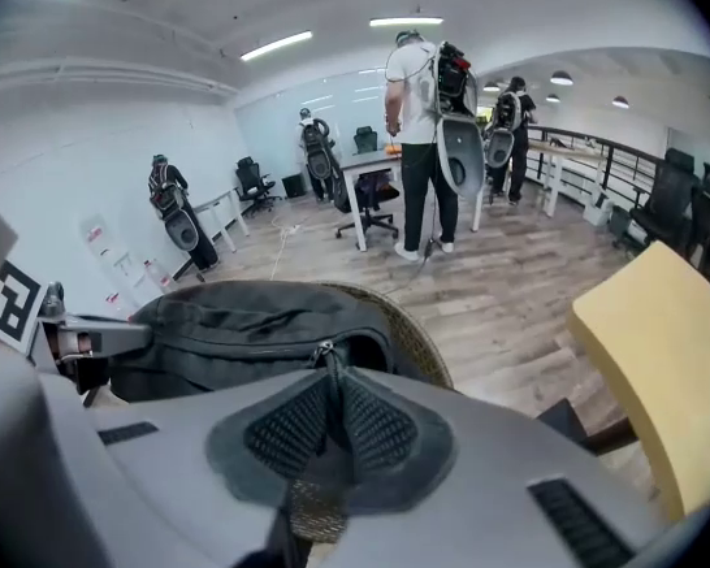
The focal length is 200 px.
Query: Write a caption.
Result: People wearing bulky backpack-like gear stand around tables in a bright room, seen through a wide-angle lens.
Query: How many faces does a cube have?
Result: Six faces
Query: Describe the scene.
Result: A wide-angle view shows a bright room with white walls and a wood-look floor, where several people stand wearing bulky backpack-like gear. Tables and dark office chairs are spread around the room. Close to the camera are grey equipment parts, a dark zippered bag and a curved yellow piece.
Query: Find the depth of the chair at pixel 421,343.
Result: 0.34 m
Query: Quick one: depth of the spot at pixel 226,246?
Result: 2.63 m
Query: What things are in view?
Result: There are people wearing backpack-like gear, tables, office chairs, ceiling lights, a railing, a dark zippered bag, a yellow curved piece and part of a black-and-white marker.
